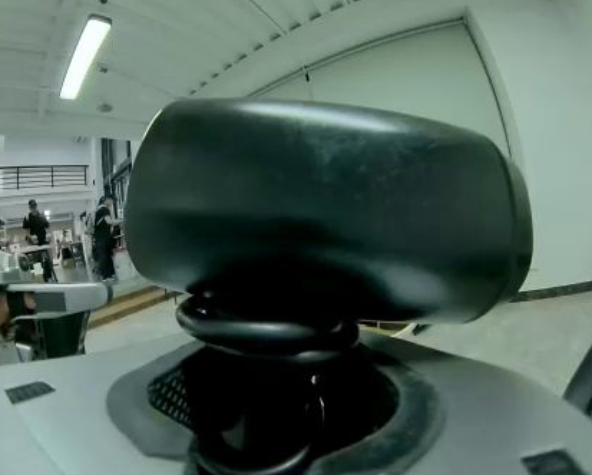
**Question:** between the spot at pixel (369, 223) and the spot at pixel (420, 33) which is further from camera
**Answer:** The spot at pixel (420, 33)

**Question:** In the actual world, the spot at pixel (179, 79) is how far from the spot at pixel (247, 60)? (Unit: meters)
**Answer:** 0.93 m

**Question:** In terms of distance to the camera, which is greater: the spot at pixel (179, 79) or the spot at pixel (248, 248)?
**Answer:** The spot at pixel (179, 79)

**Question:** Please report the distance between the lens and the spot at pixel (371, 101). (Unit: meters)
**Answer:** 1.88 m

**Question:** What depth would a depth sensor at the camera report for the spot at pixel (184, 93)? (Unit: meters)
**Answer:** 2.49 m

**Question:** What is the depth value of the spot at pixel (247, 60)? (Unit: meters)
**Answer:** 2.07 m

